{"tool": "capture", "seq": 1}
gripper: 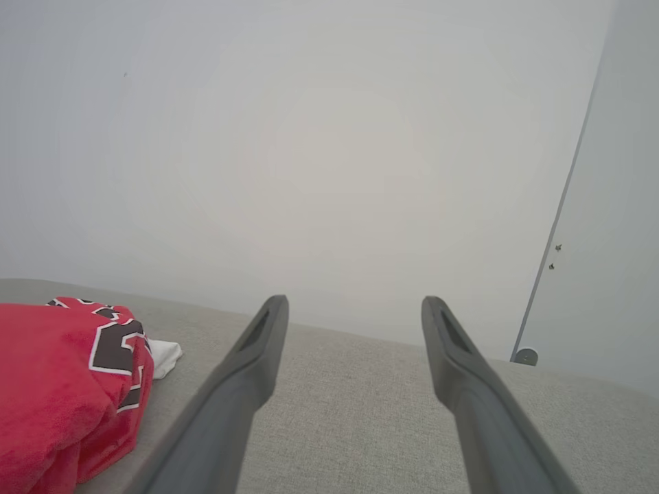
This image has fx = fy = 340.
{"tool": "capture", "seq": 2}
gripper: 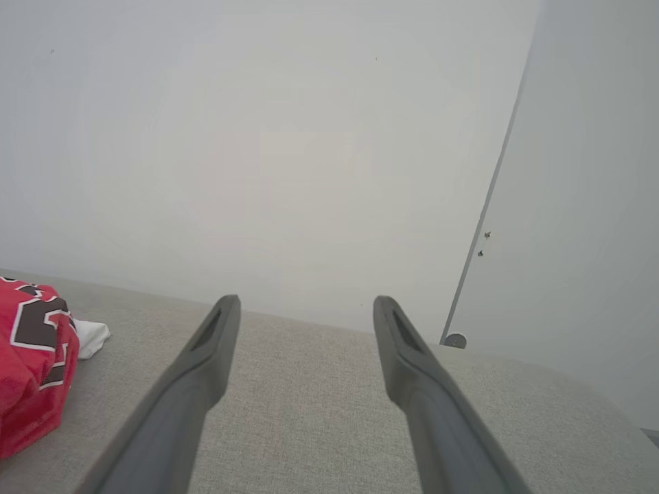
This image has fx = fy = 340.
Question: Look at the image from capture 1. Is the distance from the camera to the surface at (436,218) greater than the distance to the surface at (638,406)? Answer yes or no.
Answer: Yes

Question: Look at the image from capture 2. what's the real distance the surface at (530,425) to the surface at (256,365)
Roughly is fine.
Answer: Approx. 28 cm

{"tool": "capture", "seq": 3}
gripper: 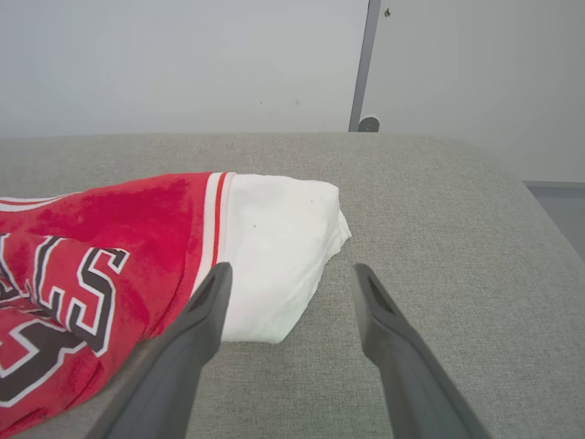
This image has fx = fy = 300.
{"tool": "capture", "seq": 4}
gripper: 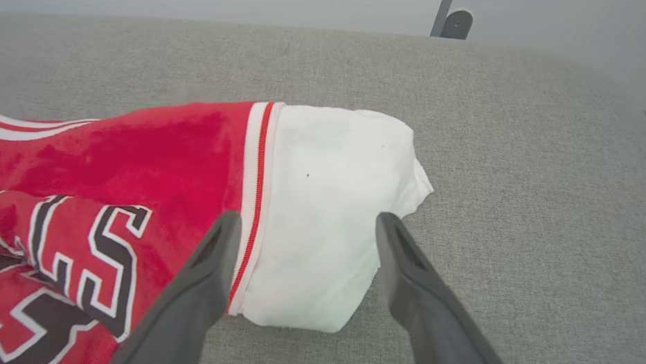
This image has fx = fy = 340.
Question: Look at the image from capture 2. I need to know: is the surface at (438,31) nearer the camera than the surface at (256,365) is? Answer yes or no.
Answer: No

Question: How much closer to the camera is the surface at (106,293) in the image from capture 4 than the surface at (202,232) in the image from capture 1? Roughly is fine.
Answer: 53 cm

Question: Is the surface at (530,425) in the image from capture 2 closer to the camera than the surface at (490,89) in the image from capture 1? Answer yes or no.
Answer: Yes

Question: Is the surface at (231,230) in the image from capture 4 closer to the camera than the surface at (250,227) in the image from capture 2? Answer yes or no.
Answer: Yes

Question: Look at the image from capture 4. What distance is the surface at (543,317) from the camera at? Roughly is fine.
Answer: Approx. 20 cm

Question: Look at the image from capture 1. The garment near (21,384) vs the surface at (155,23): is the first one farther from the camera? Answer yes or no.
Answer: No

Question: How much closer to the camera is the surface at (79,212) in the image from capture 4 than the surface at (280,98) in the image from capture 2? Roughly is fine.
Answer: 39 cm

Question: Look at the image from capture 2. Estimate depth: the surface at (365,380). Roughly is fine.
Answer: Approx. 37 cm

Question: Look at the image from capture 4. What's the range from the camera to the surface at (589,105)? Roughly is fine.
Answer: Approx. 31 cm

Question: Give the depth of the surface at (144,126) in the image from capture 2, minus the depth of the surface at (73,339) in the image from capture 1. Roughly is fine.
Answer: 32 cm

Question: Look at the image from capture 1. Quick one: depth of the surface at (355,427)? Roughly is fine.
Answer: Approx. 30 cm

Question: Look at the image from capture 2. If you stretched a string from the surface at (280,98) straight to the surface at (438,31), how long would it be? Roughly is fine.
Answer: Approx. 26 cm

